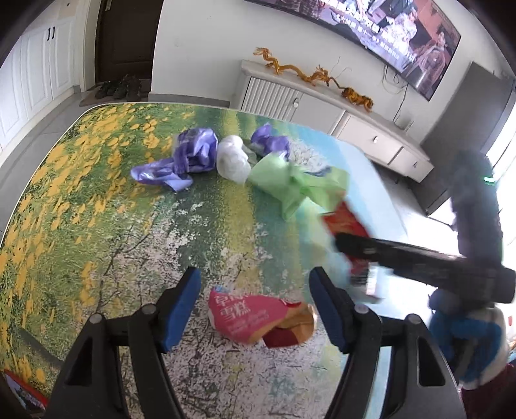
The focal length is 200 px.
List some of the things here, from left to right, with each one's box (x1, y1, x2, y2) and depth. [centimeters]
1. dark shoe: [107, 81, 118, 96], 104.3 cm
2. dark shoe: [113, 76, 128, 100], 102.9 cm
3. dark shoe: [126, 76, 141, 102], 103.7 cm
4. purple plastic wrapper: [131, 128, 218, 192], 17.0 cm
5. white crumpled tissue: [216, 135, 251, 184], 19.3 cm
6. white TV cabinet: [230, 60, 433, 182], 90.0 cm
7. green plastic wrapper: [247, 153, 348, 220], 19.6 cm
8. purple plastic wrapper: [251, 123, 290, 160], 22.9 cm
9. golden dragon figurine: [253, 48, 374, 112], 91.5 cm

